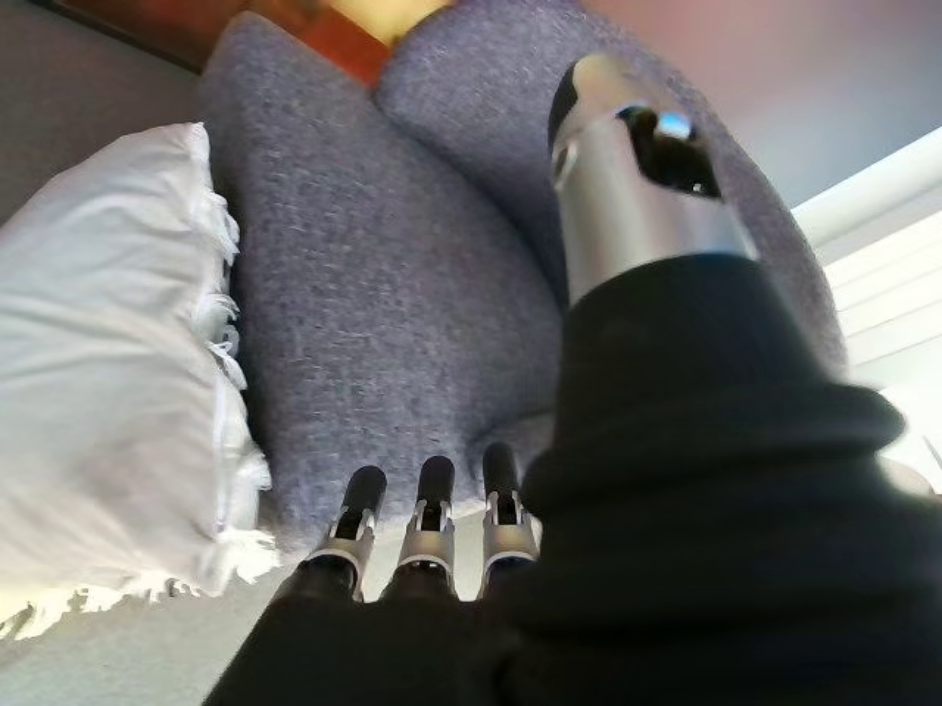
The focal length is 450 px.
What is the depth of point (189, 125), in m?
0.392
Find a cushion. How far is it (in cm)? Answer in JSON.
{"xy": [111, 383], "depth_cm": 29.6}
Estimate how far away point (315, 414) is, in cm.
34.5
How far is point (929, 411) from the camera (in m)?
1.462
